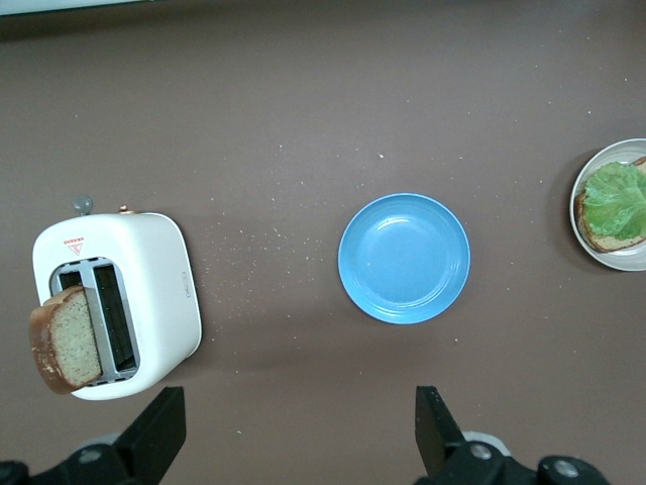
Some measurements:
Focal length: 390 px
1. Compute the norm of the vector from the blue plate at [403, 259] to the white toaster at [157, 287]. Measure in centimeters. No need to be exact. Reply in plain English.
It's about 35 centimetres.
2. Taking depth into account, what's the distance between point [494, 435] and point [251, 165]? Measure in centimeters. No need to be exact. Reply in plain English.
The distance is about 58 centimetres.
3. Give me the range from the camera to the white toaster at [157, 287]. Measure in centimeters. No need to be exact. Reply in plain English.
Close to 49 centimetres.
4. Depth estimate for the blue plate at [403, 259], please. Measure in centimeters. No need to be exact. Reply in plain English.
60 centimetres or so.
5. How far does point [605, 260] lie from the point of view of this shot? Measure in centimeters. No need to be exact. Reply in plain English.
It's about 59 centimetres away.
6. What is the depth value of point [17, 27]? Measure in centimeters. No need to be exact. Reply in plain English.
Looks like 59 centimetres.
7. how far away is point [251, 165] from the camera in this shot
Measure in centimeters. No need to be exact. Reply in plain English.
I'd say 60 centimetres.
